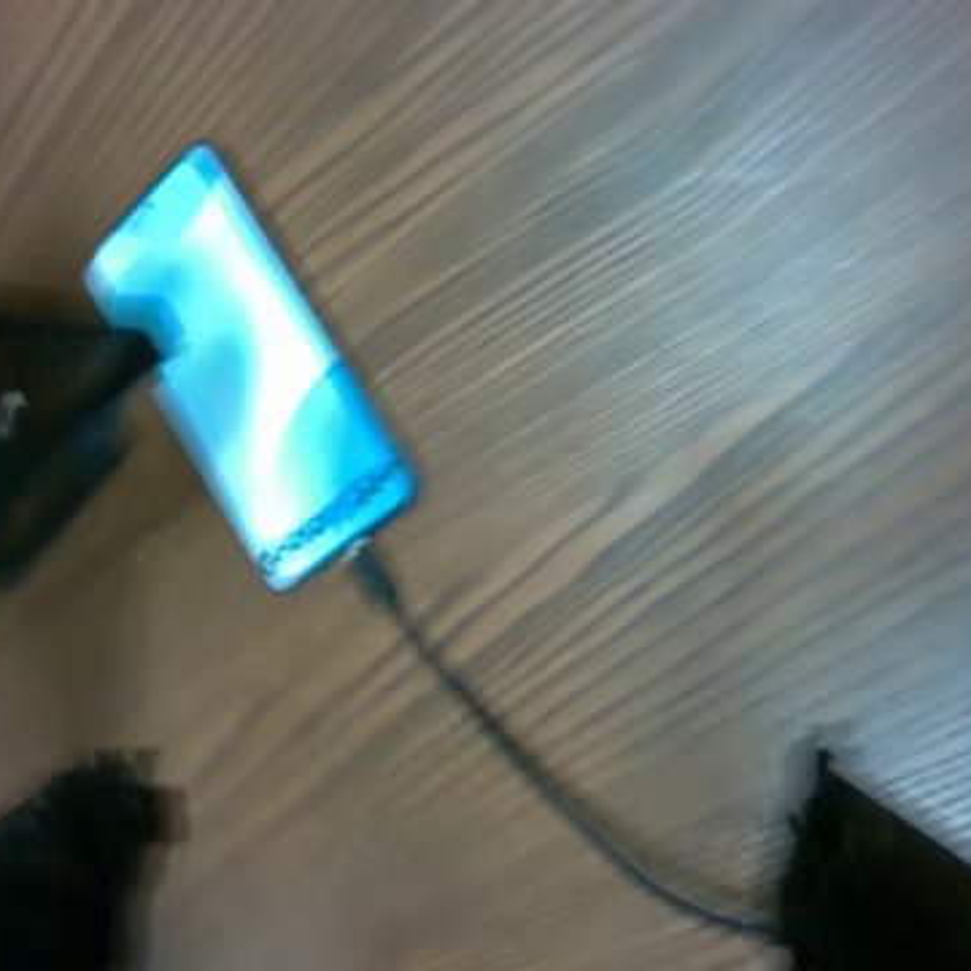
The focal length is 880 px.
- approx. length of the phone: 15.8 cm
